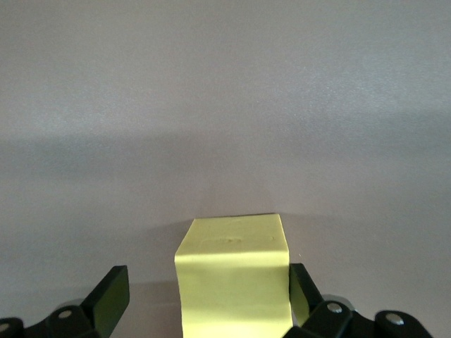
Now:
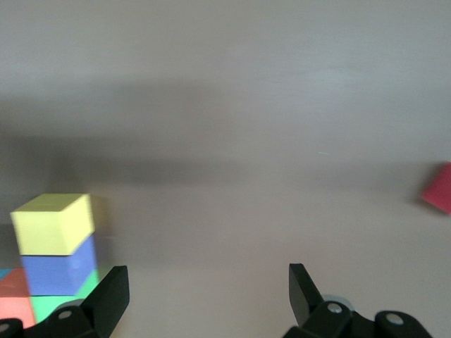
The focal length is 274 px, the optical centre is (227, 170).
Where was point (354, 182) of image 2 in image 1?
out of view
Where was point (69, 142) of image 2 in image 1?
[256, 113]
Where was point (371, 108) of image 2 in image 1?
out of view
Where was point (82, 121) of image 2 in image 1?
[287, 68]
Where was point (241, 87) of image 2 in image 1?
out of view
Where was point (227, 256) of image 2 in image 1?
out of view
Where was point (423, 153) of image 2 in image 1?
out of view
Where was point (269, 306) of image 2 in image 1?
out of view
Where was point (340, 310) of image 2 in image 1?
on the gripper
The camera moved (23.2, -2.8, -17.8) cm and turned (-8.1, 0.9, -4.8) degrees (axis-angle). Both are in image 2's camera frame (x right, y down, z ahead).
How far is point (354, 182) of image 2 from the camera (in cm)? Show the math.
Same point in image 1: out of view, so can't triangulate
Depth: about 37.2 cm
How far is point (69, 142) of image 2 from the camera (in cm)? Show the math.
Same point in image 1: (256, 113)
Lens distortion: small
Without the rotation = (256, 113) rotated by (8.1, -0.9, 4.8) degrees = (259, 74)
Disparity in x = 259 - 69 = 190 px
Pixels from centre = 259 - 227 = 32 px
Depth = (focal length * move right - pixels from centre * move ahead) / disparity = (274 * 23.2 - 32 * (-17.8)) / 190 = (6356.8 - (-569.6)) / 190 = 6926.4 / 190 = 36.5 cm
